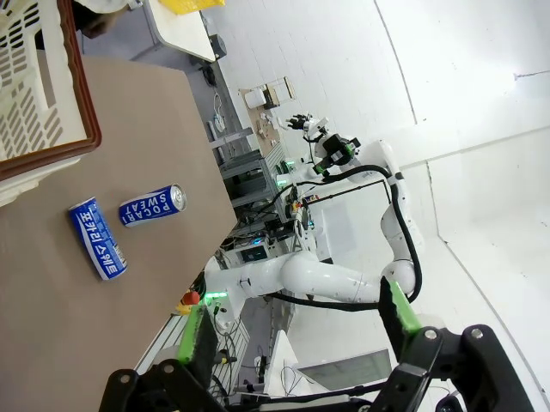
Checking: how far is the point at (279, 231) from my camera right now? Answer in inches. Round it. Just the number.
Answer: 125
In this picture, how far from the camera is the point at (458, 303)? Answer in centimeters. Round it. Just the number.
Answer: 318
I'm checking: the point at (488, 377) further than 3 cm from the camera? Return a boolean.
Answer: true
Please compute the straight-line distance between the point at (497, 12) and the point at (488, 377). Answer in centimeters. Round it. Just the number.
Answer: 500
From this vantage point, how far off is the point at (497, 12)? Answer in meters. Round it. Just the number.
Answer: 2.88
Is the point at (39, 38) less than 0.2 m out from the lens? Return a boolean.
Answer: false
